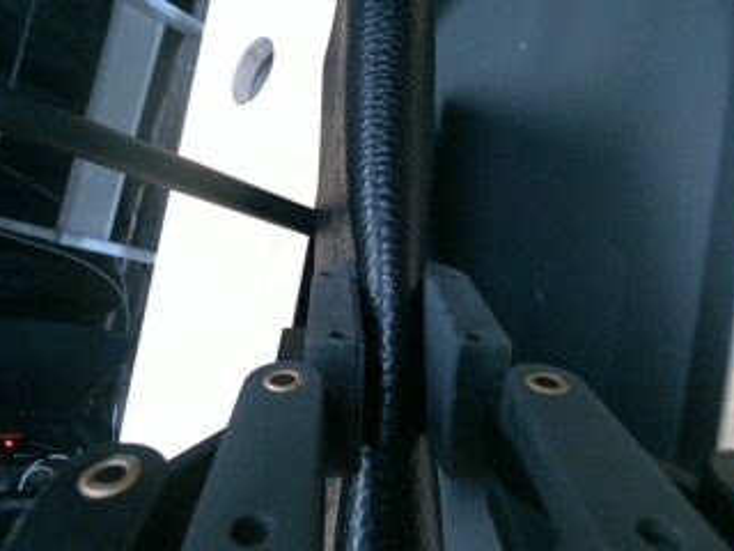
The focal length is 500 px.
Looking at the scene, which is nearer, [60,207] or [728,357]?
[728,357]

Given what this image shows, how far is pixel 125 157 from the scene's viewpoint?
141 mm

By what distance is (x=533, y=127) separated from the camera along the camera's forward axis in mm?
199

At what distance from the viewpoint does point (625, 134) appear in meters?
0.175

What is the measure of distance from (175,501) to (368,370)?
43 mm

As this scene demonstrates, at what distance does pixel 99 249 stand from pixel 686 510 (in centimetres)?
162.6

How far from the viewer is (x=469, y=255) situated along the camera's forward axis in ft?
0.683

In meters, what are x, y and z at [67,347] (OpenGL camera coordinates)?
(-0.903, -0.218, -1.442)

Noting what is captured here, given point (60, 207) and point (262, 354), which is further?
point (60, 207)

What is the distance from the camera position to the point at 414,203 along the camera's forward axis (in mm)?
106

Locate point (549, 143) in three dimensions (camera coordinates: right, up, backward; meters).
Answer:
(0.069, 0.050, -0.194)

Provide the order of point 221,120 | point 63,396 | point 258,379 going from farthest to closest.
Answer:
point 63,396
point 221,120
point 258,379

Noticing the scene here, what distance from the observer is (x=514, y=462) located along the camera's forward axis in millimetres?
69

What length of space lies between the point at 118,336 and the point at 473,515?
1.589 m

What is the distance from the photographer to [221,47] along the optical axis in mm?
377

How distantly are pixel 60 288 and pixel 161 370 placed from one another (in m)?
1.321

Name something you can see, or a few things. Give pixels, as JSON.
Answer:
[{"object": "black braided cord", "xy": [391, 150]}]

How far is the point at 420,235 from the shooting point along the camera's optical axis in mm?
106
